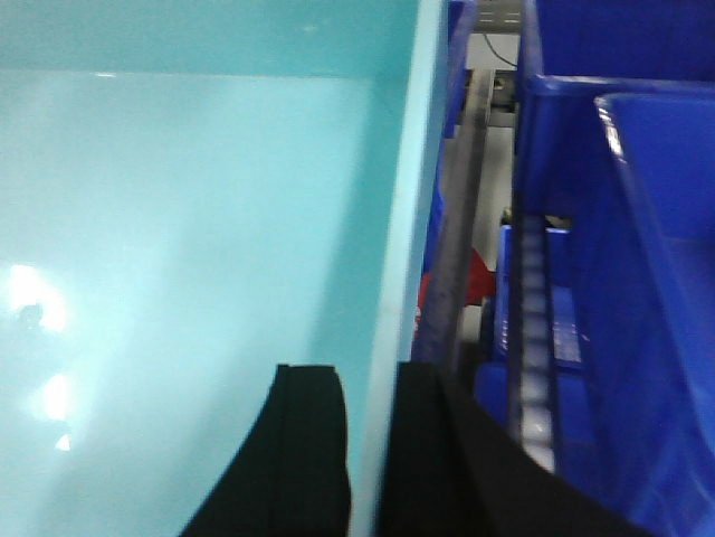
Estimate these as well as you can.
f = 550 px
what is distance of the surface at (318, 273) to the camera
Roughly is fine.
Approximately 22 cm.
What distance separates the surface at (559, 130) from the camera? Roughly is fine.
It's roughly 58 cm from the lens.
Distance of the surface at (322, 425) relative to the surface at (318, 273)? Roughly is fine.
It comes to 12 cm.
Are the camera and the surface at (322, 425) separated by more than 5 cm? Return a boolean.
true
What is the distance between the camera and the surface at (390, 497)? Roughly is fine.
8 cm, roughly.
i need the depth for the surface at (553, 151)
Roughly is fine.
The camera is 60 cm from the surface at (553, 151).
